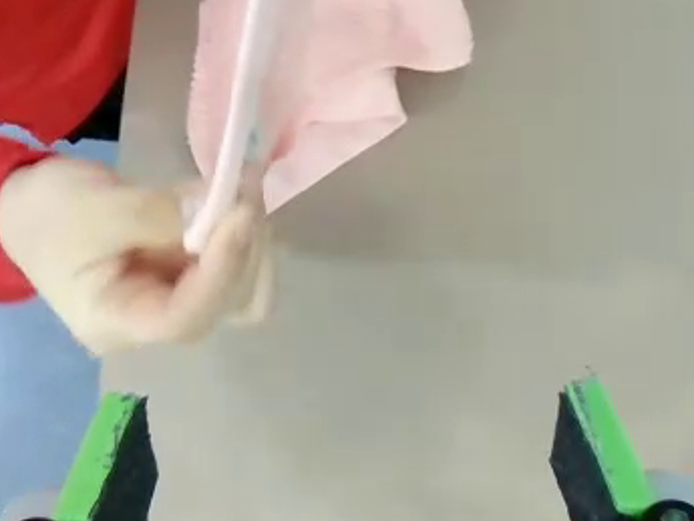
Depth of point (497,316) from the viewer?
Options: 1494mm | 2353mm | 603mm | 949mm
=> 603mm
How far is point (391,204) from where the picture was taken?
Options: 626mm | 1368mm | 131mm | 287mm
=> 626mm
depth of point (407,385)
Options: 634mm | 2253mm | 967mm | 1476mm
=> 634mm
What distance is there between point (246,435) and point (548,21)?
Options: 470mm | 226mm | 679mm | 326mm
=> 470mm
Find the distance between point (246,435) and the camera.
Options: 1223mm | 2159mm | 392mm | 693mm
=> 693mm
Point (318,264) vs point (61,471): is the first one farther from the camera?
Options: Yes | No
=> No
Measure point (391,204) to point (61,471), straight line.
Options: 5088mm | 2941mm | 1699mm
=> 1699mm
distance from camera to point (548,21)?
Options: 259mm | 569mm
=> 569mm
